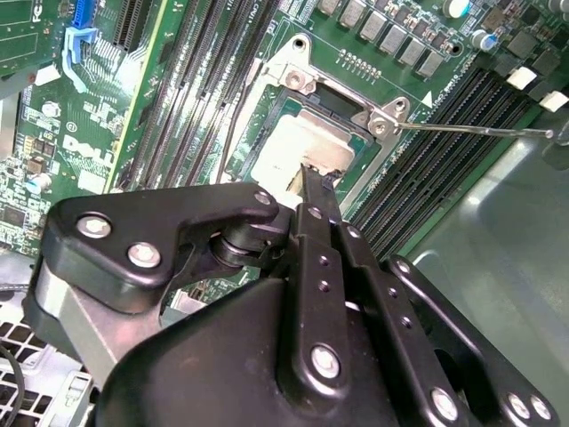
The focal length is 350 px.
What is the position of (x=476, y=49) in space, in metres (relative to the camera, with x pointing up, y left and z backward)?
(0.072, -0.086, -0.155)

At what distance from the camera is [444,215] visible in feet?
0.667

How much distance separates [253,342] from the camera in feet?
0.219

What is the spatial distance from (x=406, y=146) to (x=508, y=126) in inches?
1.89

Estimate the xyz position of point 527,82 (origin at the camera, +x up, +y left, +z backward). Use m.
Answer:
(0.053, -0.101, -0.143)

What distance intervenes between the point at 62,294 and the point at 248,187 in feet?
0.203

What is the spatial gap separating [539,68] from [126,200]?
17.6 cm

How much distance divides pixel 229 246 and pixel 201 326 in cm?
4.6

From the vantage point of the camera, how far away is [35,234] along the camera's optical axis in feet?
0.700

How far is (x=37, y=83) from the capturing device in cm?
16.4

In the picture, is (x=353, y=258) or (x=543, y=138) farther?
(x=543, y=138)

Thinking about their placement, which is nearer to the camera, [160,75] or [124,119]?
[160,75]

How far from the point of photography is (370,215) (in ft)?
0.660

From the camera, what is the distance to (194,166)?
0.607ft

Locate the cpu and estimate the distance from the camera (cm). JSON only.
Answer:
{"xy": [297, 146], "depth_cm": 17.2}

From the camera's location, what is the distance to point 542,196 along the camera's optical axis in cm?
15.9

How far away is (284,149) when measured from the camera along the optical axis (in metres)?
0.173

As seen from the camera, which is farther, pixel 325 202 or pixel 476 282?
pixel 476 282
